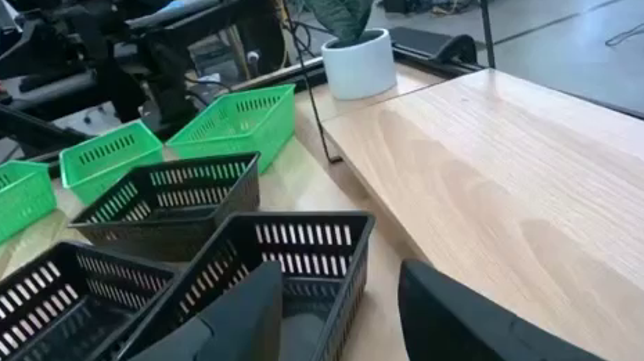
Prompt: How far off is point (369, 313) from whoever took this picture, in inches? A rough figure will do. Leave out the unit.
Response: 11

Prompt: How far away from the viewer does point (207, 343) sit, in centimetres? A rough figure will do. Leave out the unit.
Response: 6

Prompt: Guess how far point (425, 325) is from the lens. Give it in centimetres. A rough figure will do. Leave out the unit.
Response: 9

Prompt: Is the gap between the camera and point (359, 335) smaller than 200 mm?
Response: no

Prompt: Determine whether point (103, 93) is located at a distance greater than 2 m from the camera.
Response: no

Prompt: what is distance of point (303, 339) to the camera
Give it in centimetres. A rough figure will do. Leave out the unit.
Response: 28

